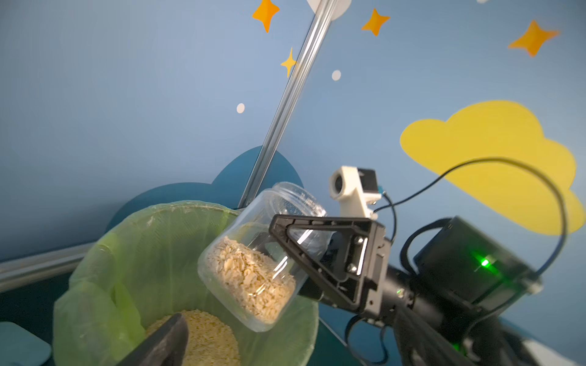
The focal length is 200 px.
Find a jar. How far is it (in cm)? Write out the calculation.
Pixel: (247, 271)
Endpoints: (235, 219), (303, 283)
Span in pixels = sqrt((303 - 235)^2 + (283 - 219)^2) = 93 px
True span ≈ 7.5 cm
Depth = focal length * true span / span in pixels = 200 * 7.5 / 93 = 16.1 cm
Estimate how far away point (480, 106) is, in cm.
41.3
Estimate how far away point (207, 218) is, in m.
0.323
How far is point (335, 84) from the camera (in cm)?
55.0
